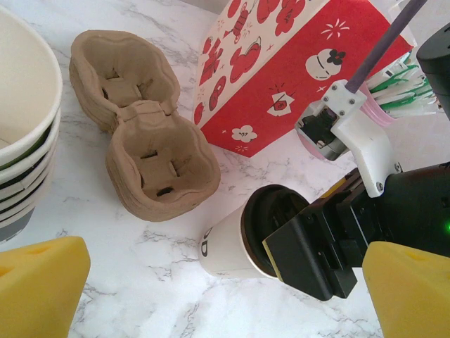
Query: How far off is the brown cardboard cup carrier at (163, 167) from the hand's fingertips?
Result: Estimated at 23.7 centimetres.
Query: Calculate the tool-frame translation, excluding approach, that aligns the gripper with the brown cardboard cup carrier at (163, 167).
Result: You'd move 7.5 centimetres left and 8.4 centimetres down.
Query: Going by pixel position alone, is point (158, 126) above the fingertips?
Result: Yes.
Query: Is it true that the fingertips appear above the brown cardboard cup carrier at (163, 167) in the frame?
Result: No.
